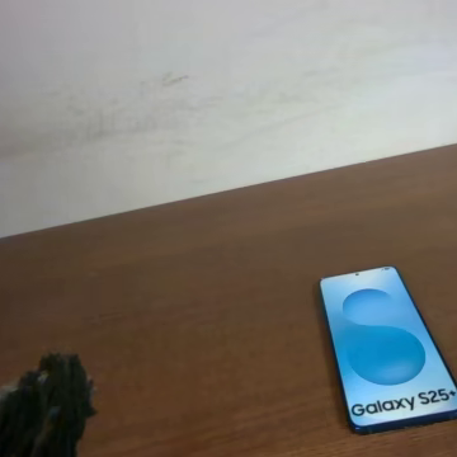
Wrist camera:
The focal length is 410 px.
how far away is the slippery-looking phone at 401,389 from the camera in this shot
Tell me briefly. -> The range from the camera to the slippery-looking phone at 401,389 is 27.9cm.
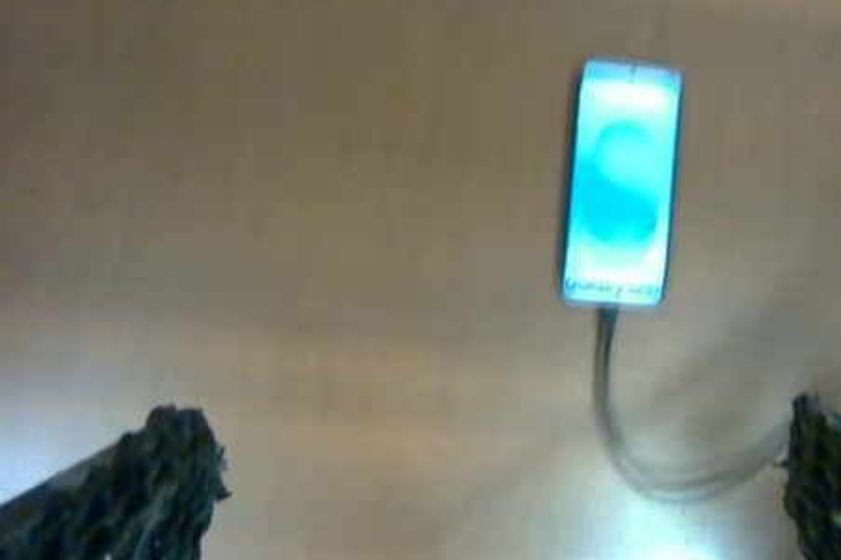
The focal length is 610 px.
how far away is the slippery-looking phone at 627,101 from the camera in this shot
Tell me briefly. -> The range from the camera to the slippery-looking phone at 627,101 is 42.7cm.
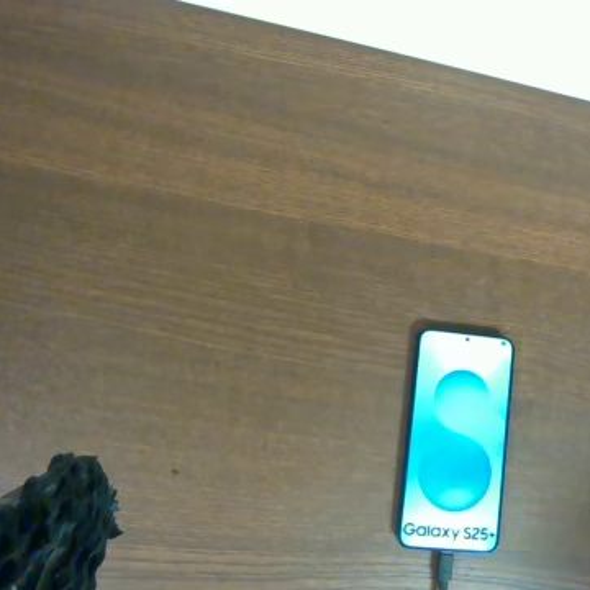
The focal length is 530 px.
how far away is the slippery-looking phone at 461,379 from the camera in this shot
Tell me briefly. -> The range from the camera to the slippery-looking phone at 461,379 is 40.1cm.
